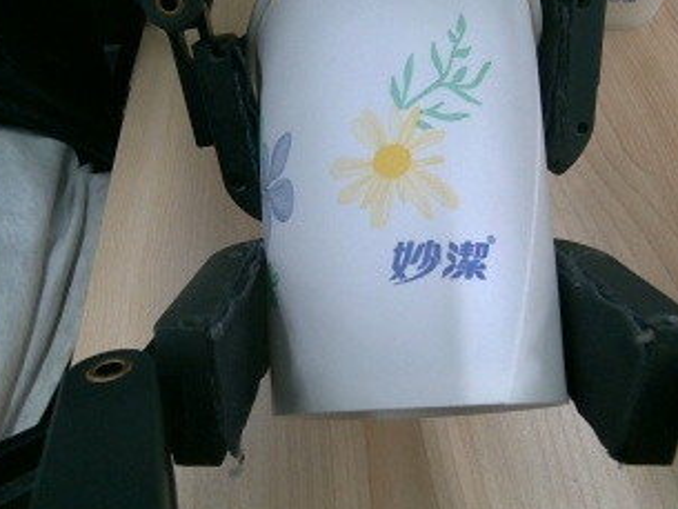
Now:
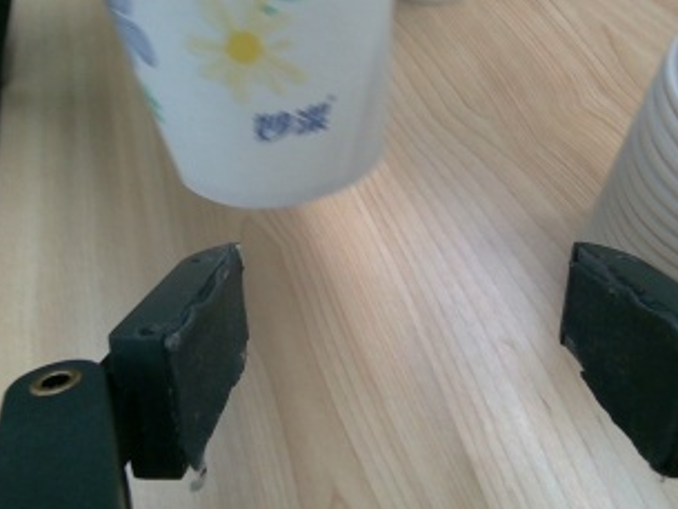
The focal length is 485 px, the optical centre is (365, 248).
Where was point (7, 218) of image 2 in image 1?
[127, 174]
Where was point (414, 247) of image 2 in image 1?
hidden
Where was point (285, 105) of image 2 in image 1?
moved
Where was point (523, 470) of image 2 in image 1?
out of view
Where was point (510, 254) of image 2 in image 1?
hidden
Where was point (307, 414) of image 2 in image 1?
[396, 464]
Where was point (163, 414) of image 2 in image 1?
on the gripper
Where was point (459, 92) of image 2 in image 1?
[619, 135]
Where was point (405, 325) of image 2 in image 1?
hidden
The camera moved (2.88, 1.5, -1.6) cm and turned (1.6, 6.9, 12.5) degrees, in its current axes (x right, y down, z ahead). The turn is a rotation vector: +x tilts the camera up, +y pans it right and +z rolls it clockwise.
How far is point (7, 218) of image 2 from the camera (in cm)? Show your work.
Match in image 1: (127, 174)
Lens distortion: small
Without the rotation = (127, 174) rotated by (-1.6, -6.9, -12.5) degrees = (41, 246)
Parallax in x = 41 - 7 = 34 px
Pixels from centre = 41 - 365 = -324 px
Depth = (focal length × move right - pixels from centre × move ahead) / parallax = (485 × 2.88 - (-324) × (-1.6)) / 34 = (1396.8 - 518.4) / 34 = 878.4 / 34 = 25.8 cm
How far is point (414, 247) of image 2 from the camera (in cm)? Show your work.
Match in image 1: hidden, so can't triangulate
Depth by eye ≈ 21.2 cm
